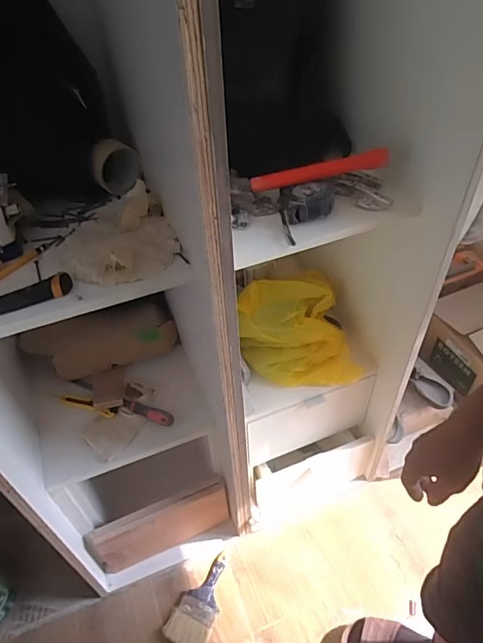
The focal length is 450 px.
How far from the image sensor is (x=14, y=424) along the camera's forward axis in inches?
36.64

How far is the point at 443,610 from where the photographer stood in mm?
604

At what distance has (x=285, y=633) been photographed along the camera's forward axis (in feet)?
3.581

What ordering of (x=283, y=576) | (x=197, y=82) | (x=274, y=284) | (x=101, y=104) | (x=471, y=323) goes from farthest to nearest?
(x=471, y=323) > (x=283, y=576) > (x=274, y=284) > (x=101, y=104) > (x=197, y=82)

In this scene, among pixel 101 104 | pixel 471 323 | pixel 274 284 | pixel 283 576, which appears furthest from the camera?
pixel 471 323

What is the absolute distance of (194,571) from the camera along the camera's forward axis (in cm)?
118.1

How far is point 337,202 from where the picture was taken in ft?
2.456

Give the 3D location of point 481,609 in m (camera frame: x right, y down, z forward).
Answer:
(0.302, 0.363, 0.586)

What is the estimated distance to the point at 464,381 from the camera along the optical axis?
1430 millimetres

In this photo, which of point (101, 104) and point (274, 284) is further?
point (274, 284)

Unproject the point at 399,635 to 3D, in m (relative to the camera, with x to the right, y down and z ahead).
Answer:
(0.348, 0.693, 1.018)

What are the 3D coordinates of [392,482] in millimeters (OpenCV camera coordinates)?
(431, 462, 1320)

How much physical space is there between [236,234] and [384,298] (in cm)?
47.3

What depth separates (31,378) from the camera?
986mm

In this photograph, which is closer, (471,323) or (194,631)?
(194,631)

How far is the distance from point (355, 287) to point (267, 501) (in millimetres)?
664

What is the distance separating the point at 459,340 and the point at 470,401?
0.937 meters

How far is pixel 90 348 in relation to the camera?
3.367ft

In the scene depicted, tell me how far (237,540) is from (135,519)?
30.7 centimetres

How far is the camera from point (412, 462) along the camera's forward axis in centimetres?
56.8

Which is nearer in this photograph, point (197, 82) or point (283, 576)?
point (197, 82)

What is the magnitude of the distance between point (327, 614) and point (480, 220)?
1.000m

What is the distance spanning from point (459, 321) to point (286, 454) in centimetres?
69.4
